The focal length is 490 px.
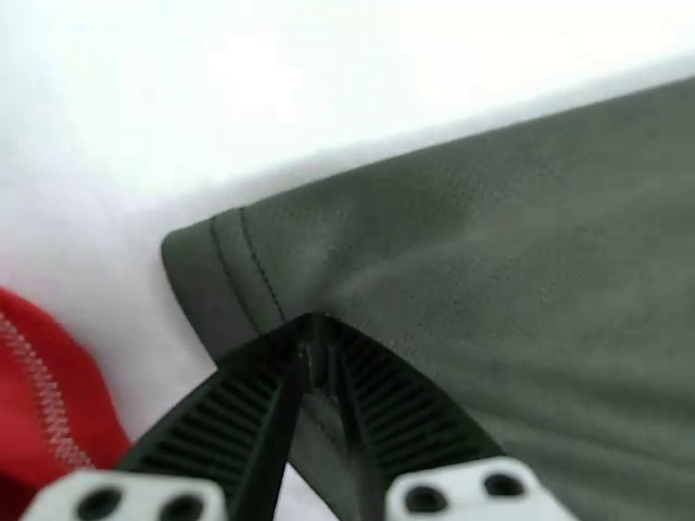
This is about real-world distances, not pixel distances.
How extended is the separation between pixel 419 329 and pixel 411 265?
18 mm

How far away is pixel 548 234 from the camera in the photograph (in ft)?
0.40

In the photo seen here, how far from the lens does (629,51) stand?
10.1 centimetres

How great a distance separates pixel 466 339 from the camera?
130mm

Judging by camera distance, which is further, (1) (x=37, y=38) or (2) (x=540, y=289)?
(2) (x=540, y=289)

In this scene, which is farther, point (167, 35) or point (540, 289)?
point (540, 289)

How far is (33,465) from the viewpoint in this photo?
114 mm

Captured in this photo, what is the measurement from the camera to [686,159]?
0.375 ft

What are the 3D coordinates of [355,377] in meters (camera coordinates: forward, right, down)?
(0.105, 0.002, 0.025)

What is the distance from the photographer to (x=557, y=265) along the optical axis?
12.4 centimetres

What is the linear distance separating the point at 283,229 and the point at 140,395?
60 millimetres

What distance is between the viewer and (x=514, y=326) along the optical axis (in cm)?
12.9

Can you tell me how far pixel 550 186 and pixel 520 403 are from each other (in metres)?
0.06

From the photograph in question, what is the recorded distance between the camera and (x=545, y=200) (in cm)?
11.8

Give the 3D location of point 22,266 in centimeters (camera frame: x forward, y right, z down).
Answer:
(11.5, -7.6, 0.1)

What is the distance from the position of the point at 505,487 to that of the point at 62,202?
10.6 centimetres

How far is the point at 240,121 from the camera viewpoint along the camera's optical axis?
104mm

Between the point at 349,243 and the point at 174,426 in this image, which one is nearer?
the point at 174,426

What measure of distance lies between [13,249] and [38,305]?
15mm

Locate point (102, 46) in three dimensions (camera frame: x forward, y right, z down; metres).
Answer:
(0.099, -0.049, -0.043)

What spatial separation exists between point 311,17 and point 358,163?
0.099 ft
